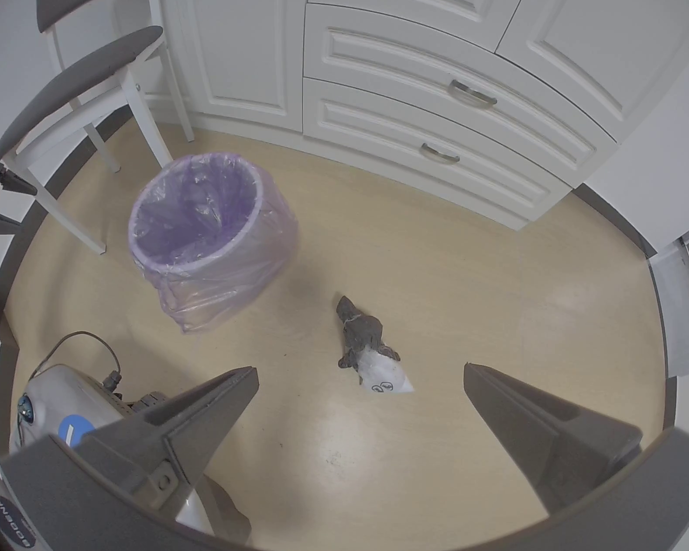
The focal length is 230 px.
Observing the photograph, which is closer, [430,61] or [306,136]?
[430,61]

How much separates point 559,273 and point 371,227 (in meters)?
0.74

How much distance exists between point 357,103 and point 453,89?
0.768 ft

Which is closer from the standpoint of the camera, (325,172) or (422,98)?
(422,98)

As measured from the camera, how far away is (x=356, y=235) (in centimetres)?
59.0

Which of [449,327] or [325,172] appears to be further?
[325,172]

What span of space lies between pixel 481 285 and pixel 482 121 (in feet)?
1.42

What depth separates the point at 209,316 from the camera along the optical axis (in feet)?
1.08

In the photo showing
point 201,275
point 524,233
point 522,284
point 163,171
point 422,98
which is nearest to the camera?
point 201,275

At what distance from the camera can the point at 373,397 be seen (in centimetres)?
44.9

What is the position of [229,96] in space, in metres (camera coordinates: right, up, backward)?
(-0.368, 0.544, -0.534)

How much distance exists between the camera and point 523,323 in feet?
1.80

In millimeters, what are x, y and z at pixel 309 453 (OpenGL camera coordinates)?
(-74, -360, -394)

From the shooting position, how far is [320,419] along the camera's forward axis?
42.3 centimetres

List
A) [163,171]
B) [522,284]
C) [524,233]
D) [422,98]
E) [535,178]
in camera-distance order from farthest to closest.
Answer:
[524,233] → [522,284] → [535,178] → [422,98] → [163,171]

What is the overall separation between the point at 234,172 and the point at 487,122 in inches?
21.92

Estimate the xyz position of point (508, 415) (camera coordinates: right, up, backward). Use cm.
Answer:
(5.5, -4.9, -6.0)

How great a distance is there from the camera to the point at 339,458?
395mm

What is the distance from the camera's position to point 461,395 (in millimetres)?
464

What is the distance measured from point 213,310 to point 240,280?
6.7 cm

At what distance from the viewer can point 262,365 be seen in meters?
0.45

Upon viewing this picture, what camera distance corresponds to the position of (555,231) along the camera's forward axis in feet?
2.38

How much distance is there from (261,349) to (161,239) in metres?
0.29
